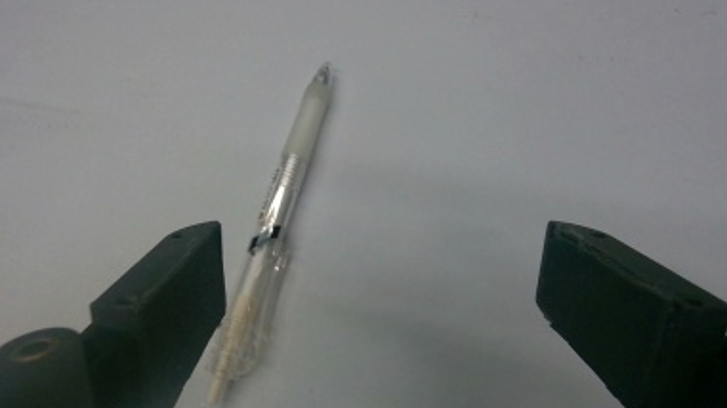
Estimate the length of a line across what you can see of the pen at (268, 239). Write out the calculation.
Real span ≈ 12.9 cm
Edge pixels: (230, 382), (311, 80)
Span in the image = sqrt((311 - 230)^2 + (382 - 80)^2) = 313 px
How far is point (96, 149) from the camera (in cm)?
19.8
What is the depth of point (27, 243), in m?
0.181
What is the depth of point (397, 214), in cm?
16.3
